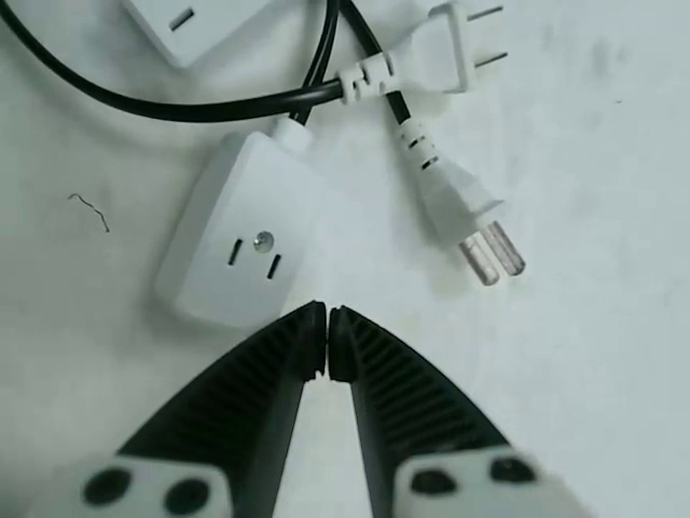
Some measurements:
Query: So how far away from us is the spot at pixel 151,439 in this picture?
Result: 8 centimeters.
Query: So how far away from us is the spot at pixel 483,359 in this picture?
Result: 15 centimeters.
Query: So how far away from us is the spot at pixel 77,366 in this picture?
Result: 14 centimeters.
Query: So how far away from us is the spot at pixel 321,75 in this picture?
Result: 13 centimeters.
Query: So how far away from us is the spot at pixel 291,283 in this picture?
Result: 13 centimeters.
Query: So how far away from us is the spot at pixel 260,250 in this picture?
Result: 12 centimeters.
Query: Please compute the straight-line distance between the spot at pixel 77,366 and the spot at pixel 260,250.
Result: 7 centimeters.
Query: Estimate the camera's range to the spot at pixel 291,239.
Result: 12 centimeters.
